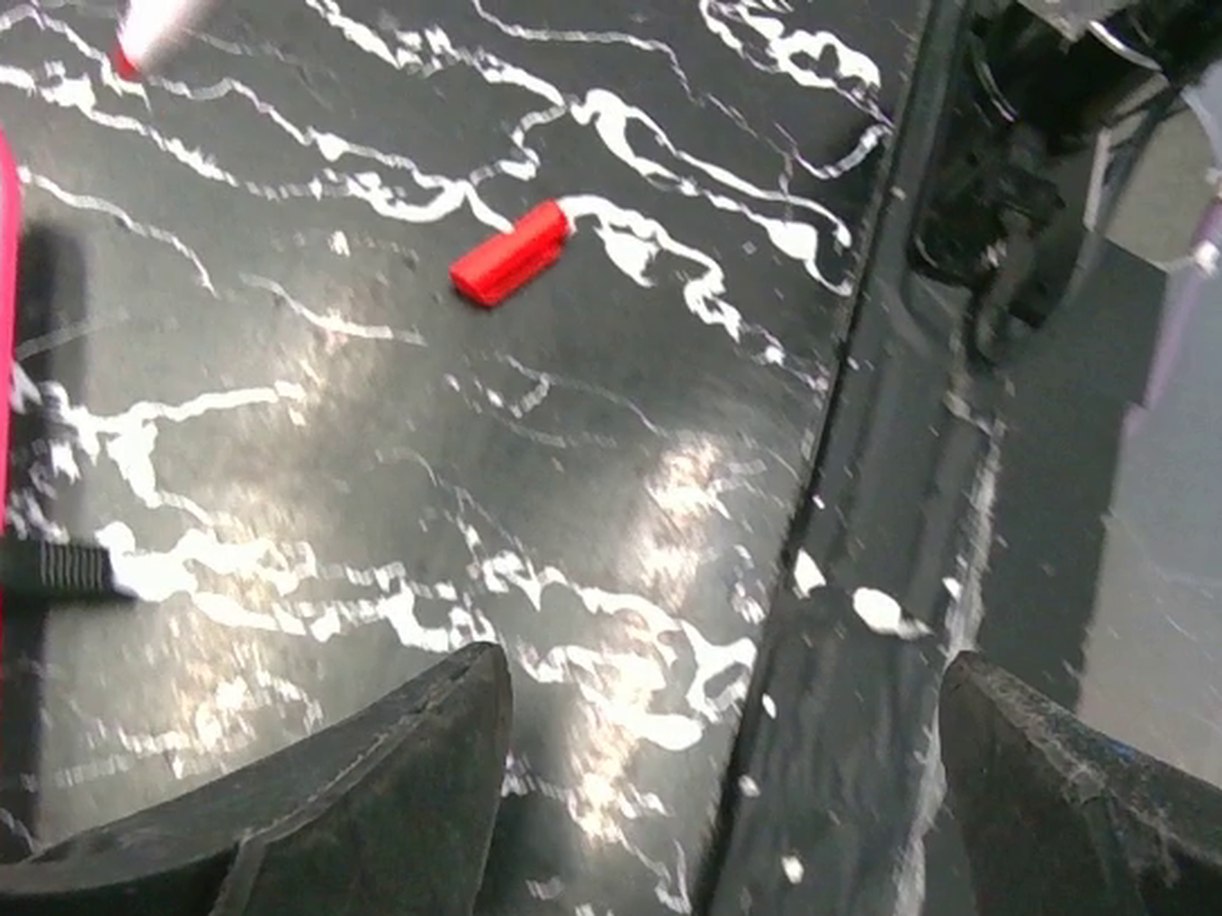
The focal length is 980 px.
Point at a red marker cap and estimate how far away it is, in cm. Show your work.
Position in the image: (511, 257)
Endpoints: (461, 292), (566, 222)
Apparent size = sqrt((566 - 461)^2 + (292 - 222)^2) = 126 px
Physical size: about 4.2 cm
Distance from the camera = focal length * physical size / apparent size = 980 * 4.2 / 126 = 32.7 cm
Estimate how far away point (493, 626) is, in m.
0.293
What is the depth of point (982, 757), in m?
0.125
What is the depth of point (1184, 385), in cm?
39.9
